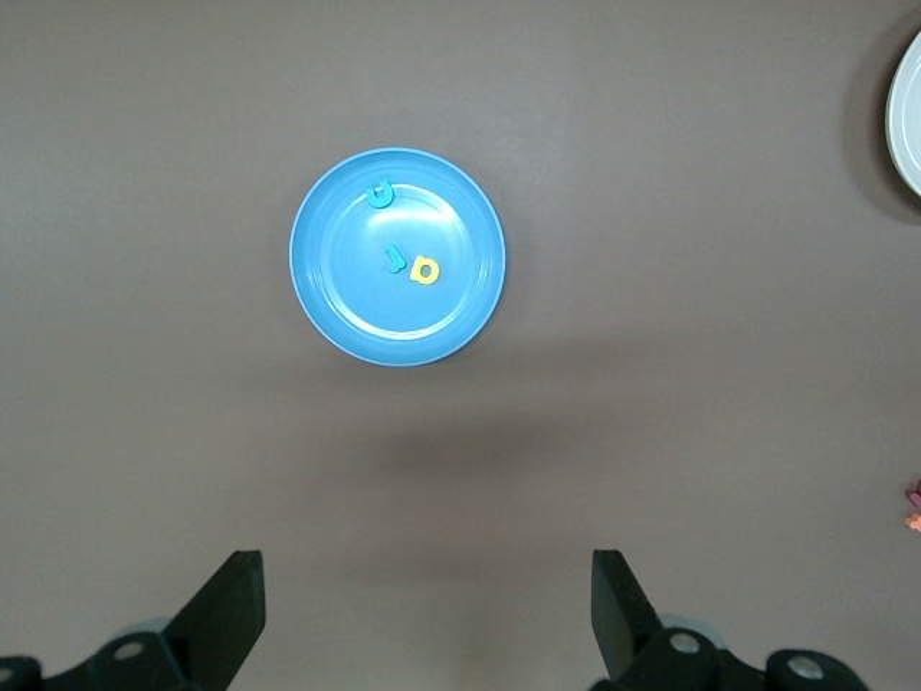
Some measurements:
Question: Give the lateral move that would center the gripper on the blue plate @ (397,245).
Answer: left: 54 mm

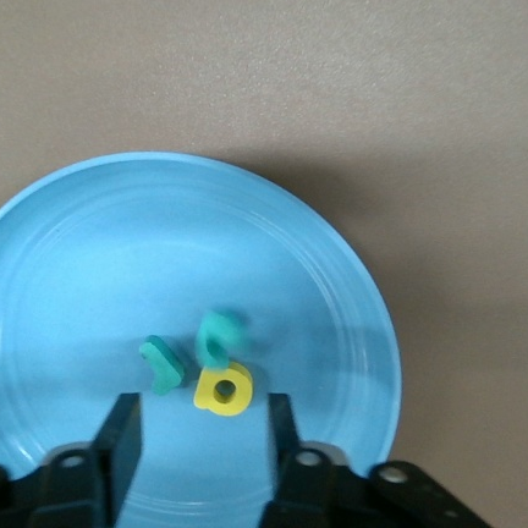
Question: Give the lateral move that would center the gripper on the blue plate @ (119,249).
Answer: left: 40 mm

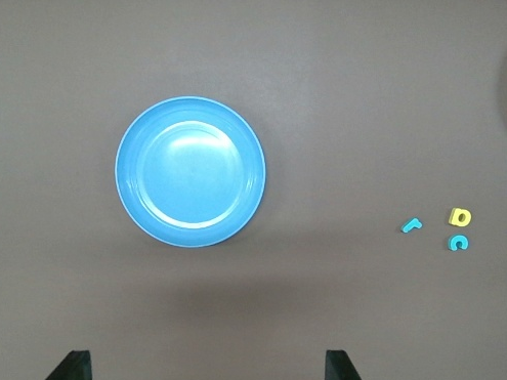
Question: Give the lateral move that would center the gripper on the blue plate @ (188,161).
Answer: left: 52 mm

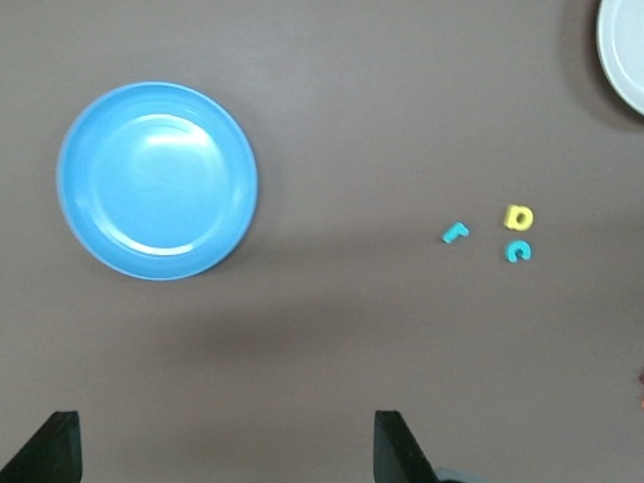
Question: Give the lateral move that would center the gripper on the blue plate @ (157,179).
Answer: left: 96 mm

